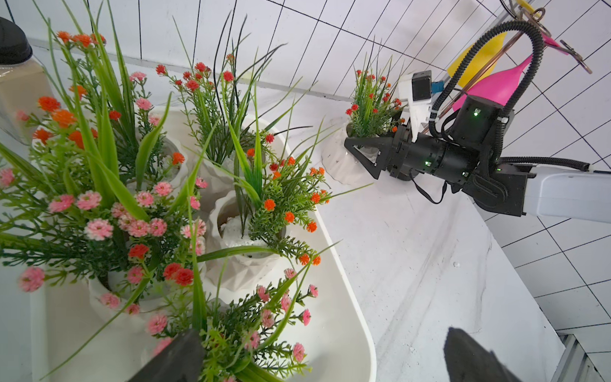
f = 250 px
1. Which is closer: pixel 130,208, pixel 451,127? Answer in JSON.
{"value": "pixel 130,208"}
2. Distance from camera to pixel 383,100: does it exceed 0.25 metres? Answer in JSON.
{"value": true}
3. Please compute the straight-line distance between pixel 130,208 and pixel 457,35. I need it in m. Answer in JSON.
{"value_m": 0.820}
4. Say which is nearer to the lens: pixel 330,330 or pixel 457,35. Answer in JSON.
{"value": "pixel 330,330"}
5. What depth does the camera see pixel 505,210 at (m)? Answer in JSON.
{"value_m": 0.344}
